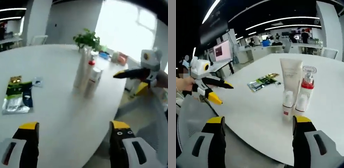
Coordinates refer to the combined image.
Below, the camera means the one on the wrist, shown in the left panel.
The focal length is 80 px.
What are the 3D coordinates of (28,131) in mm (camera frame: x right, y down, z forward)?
(-63, 55, 65)

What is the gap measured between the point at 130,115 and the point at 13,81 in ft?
6.508

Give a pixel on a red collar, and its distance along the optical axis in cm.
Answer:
(91, 63), 31.0 cm

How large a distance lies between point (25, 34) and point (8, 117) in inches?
115.78

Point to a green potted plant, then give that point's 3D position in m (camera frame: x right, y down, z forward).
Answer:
[87, 38], at (0.053, -0.554, 0.886)

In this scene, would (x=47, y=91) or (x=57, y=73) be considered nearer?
(x=47, y=91)

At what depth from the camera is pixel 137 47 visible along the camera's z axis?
178.2 centimetres

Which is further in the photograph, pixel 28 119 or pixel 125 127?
pixel 28 119

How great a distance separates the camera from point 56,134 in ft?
0.581

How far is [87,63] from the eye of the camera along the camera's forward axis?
28.5 centimetres

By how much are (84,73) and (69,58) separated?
17.53 inches

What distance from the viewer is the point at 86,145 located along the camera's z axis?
0.173 m

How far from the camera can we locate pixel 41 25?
2.011 meters

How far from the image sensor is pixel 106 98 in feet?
1.206

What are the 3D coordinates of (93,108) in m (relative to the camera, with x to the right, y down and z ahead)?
(0.036, 0.090, 0.297)

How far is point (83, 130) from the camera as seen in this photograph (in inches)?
8.27

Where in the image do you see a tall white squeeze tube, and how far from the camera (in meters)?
(80, 69), 0.276 meters

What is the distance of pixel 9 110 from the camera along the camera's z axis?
16.4cm

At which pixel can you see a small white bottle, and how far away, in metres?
[96,75], 0.279 metres

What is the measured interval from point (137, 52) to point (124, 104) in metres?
2.264

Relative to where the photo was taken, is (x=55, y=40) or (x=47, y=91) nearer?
(x=47, y=91)
